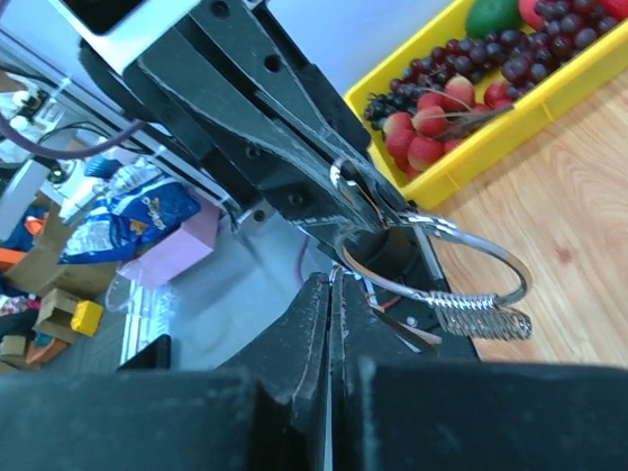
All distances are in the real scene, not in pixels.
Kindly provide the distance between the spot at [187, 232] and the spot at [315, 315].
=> 71 cm
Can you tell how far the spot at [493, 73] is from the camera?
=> 61 cm
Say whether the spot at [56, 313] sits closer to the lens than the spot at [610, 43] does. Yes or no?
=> no
